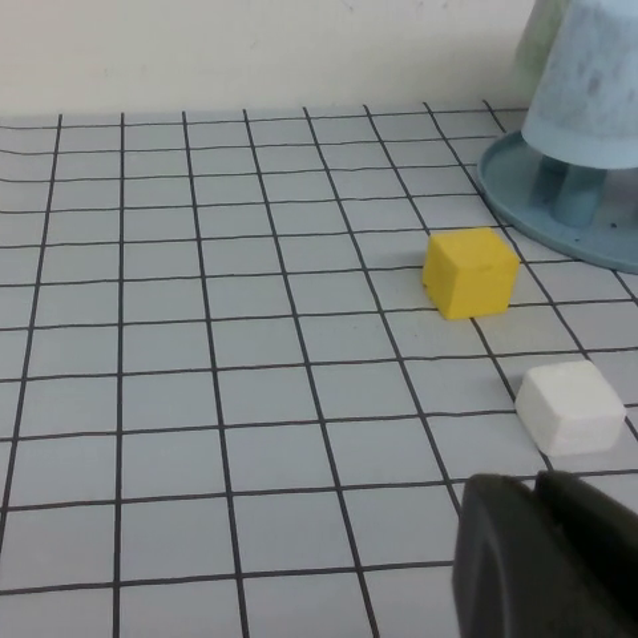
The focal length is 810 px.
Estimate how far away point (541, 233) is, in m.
0.542
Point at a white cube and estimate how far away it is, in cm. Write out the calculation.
Position in the image: (572, 408)
Edge pixels: (565, 362), (575, 454)
Size in the image = √((575 - 565)² + (454 - 362)²) = 93 px
Real size ≈ 4.6 cm
Depth = focal length · real size / size in the image = 810 · 4.6 / 93 = 40.1 cm
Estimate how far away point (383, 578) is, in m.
0.345
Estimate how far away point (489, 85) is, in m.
0.705
